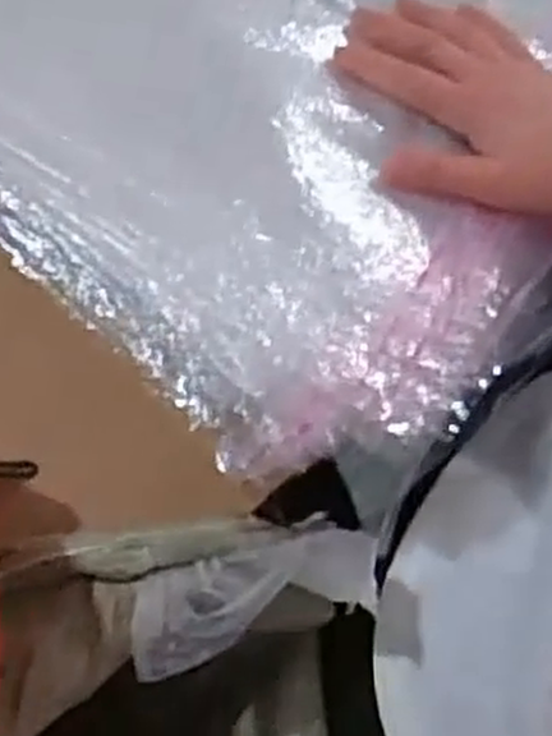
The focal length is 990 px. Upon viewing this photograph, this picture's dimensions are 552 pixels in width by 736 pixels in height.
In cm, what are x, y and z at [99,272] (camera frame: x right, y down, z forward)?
(-8.5, -4.6, 47.0)

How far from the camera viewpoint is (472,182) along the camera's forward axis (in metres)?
0.53

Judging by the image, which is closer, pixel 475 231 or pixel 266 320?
pixel 266 320

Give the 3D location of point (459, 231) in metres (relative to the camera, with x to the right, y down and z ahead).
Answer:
(0.095, -0.072, 0.518)

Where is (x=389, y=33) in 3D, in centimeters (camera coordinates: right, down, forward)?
(6.6, -19.5, 56.6)

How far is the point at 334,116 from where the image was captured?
21.00 inches

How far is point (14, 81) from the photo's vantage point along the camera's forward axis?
1.643 feet

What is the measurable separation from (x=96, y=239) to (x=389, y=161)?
0.17 metres

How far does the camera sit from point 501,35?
577 millimetres

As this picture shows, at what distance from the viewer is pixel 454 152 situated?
1.757ft

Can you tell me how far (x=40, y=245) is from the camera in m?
0.48

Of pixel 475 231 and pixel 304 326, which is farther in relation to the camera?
pixel 475 231

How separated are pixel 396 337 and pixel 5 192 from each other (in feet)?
0.66

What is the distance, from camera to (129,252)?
1.534ft

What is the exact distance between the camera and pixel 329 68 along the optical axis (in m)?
0.56

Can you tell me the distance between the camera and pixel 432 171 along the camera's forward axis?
1.740 feet

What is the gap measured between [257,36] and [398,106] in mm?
92

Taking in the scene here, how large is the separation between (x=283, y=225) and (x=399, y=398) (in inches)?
4.05

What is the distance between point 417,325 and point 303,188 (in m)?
0.09

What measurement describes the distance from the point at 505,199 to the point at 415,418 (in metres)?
0.15
